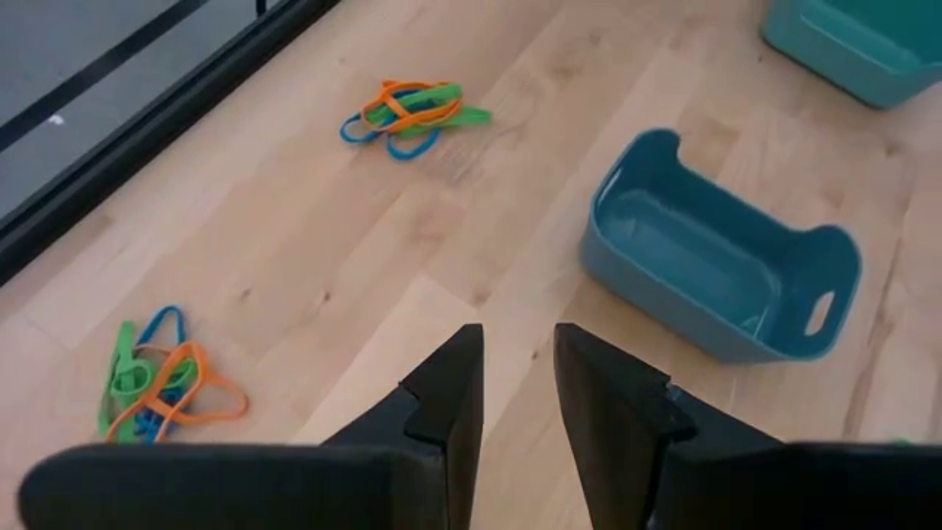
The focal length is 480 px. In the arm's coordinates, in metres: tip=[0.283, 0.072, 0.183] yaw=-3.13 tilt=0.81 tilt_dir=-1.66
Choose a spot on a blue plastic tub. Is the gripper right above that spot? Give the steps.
Blue plastic tub: at (724, 273)
Where the gripper would land: (458, 443)
Gap right in the picture ≈ 0.184 m
Gap up in the picture ≈ 0.114 m
Picture right, in the arm's axes = (cos(yaw), sin(yaw)) = (cos(-3.13), sin(-3.13)) = (-1.000, -0.012)
Picture up, in the arm's axes = (-sin(yaw), cos(yaw)) = (0.012, -1.000)
Move = gap right * picture right + gap up * picture up = 0.184 * (-1.000, -0.012) + 0.114 * (0.012, -1.000) = (-0.183, -0.116) m
Goal = tip + move = (0.283, 0.072) + (-0.183, -0.116) = (0.100, -0.044) m
Distance to move = sqrt((-0.183)^2 + (-0.116)^2) = 0.217 m
Lined up (within 0.02 m)? 0.217 >= 0.02, so no
